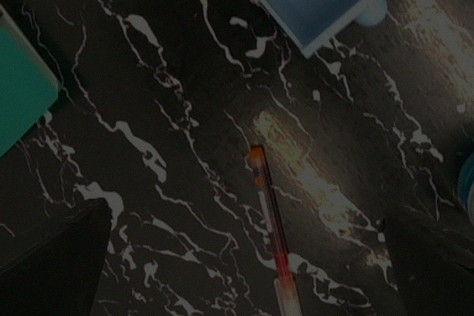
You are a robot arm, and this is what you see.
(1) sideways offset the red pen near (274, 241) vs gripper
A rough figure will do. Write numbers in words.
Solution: Right sixteen millimetres
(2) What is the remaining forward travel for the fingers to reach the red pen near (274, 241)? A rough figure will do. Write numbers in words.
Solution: Eighty-five millimetres
